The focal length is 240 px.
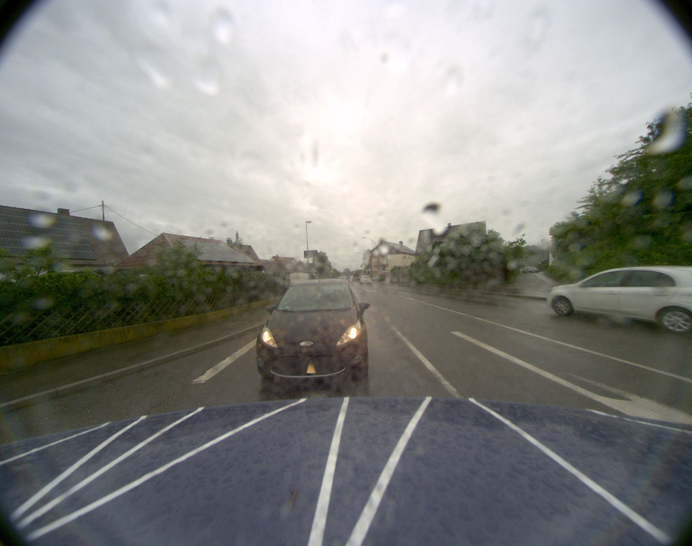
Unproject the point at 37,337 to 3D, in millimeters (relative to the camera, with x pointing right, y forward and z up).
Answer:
(-6044, 4740, -1210)

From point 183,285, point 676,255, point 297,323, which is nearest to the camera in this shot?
point 297,323

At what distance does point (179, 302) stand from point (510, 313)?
11.5 metres

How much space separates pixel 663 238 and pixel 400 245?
64.4 meters

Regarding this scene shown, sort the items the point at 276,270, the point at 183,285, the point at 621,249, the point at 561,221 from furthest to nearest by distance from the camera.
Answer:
the point at 276,270 → the point at 561,221 → the point at 621,249 → the point at 183,285

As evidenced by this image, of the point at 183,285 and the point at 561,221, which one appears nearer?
the point at 183,285

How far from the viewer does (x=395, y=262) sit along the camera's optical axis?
68233mm

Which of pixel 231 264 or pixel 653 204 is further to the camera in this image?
pixel 231 264

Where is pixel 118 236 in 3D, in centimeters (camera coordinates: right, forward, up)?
(-2364, 2513, 402)

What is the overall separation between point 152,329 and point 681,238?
20.2 metres

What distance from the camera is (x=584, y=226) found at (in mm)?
20270

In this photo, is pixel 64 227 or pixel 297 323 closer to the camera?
pixel 297 323

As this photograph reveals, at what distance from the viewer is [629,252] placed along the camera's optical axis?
13139mm

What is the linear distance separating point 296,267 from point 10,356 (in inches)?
1485

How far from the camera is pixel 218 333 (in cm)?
713

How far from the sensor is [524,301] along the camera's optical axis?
39.8ft

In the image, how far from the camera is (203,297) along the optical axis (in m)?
8.44

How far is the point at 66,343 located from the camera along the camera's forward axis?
5.10 m

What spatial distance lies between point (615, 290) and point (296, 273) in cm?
3397

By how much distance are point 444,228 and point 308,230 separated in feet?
79.9

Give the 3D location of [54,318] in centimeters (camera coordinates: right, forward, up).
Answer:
(-600, 497, -88)

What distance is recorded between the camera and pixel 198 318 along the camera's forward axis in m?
8.06

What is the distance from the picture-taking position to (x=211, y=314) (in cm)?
830
